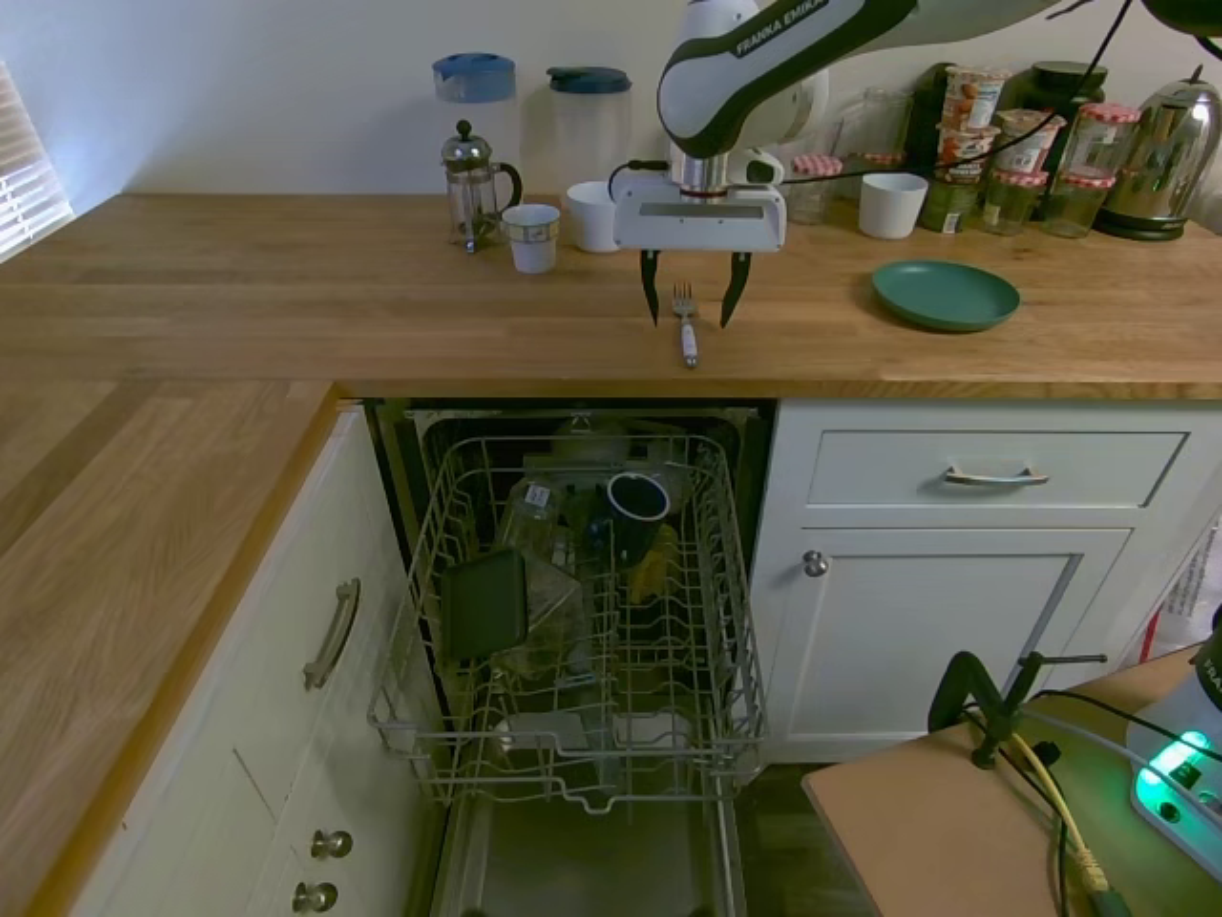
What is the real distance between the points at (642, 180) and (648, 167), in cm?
1.5
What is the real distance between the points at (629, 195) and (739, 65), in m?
0.237
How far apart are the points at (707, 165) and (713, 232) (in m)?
0.084
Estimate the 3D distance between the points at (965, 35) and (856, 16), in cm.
8.9
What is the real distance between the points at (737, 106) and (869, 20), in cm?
12.5
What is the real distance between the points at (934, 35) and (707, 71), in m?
0.181
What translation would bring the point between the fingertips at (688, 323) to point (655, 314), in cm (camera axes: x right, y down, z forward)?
-4.2, -0.9, -1.7
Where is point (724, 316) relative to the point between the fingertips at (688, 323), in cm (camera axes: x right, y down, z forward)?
4.3, -0.6, -1.8
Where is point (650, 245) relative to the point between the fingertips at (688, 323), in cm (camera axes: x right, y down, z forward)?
-5.2, -7.9, -7.0
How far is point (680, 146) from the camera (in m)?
0.703
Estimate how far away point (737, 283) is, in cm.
90.9
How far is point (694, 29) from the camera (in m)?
0.748
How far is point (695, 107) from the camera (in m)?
0.665
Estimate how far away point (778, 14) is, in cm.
59.5
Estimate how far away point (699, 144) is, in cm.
68.6
